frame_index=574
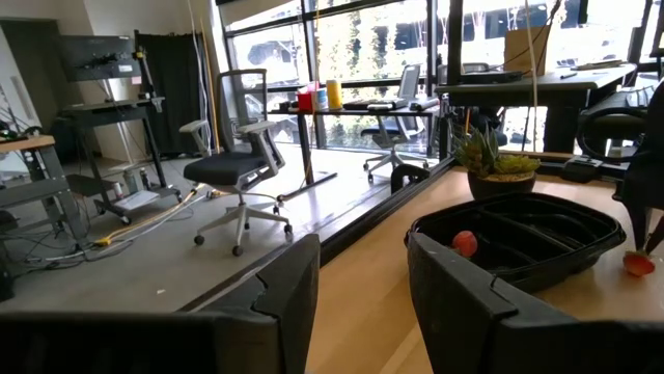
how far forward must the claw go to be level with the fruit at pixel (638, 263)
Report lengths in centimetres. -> 22.5
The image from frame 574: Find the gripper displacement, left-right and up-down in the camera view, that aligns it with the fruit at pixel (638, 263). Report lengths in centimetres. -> 32.7 right, then 14.7 down
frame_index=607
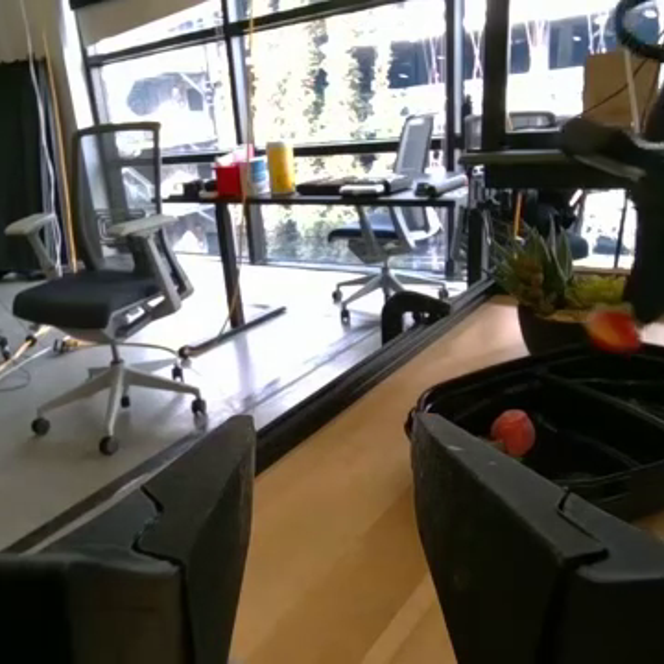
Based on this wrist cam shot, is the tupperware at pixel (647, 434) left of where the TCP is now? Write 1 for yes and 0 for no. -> 0
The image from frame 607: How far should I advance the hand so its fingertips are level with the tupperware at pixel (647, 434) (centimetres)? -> 25.2
